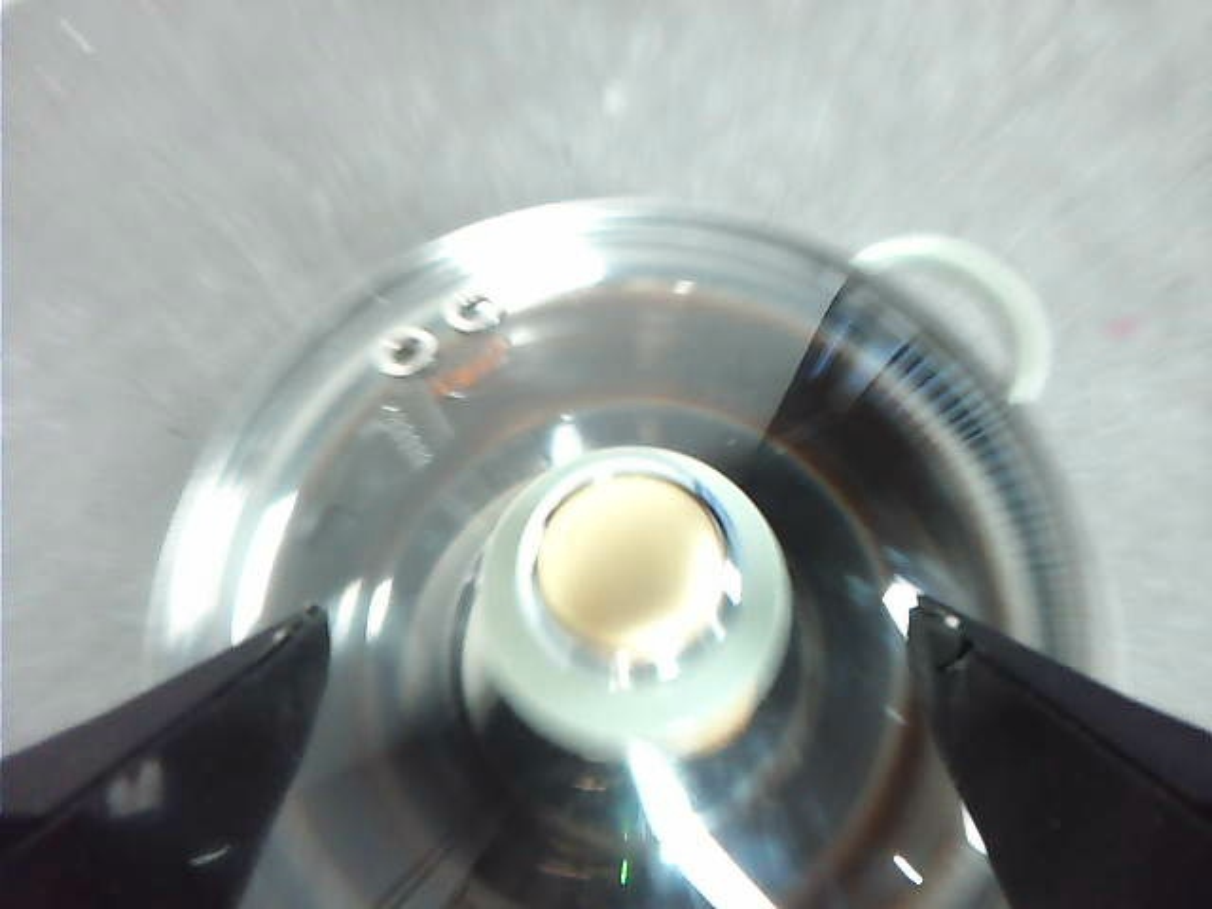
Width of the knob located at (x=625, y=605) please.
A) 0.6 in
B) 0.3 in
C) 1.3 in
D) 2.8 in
D) 2.8 in
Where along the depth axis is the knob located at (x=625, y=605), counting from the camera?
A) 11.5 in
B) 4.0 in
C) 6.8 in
C) 6.8 in
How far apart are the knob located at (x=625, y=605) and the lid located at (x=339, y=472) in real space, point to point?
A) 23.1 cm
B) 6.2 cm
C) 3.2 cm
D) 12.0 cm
D) 12.0 cm
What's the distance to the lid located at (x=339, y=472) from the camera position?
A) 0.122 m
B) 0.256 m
B) 0.256 m
